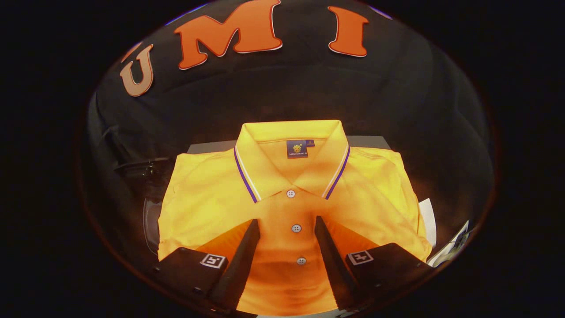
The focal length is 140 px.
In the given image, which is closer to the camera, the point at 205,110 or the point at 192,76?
the point at 192,76

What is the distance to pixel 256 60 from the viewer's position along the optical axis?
350 mm

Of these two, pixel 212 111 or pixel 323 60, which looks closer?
pixel 323 60

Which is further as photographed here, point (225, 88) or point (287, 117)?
point (287, 117)

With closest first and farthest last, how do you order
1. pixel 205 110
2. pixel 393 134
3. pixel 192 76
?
1. pixel 192 76
2. pixel 205 110
3. pixel 393 134

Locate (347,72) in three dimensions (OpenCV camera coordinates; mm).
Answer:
(229, -385, 395)

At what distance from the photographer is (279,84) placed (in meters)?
0.447

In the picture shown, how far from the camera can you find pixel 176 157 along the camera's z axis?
71.0 cm

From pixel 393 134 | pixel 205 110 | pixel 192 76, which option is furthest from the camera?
pixel 393 134

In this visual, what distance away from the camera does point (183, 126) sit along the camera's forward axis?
1.762 ft

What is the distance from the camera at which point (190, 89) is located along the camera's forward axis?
1.289 ft

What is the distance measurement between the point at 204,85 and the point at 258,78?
216 mm

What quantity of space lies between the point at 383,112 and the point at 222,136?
31.87 inches

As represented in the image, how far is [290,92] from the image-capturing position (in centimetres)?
47.8

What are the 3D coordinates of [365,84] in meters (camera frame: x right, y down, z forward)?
(0.325, -0.362, 0.434)

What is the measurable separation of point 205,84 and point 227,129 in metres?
0.265

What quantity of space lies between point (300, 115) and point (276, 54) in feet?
1.017

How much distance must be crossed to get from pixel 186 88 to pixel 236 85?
8.63 inches

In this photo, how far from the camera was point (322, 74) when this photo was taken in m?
0.413

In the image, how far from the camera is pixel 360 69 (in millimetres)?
373

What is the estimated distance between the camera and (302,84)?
1.475 ft

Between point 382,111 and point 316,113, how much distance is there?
0.349 m

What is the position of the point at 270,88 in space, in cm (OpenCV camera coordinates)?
(-5.8, -30.7, 45.6)
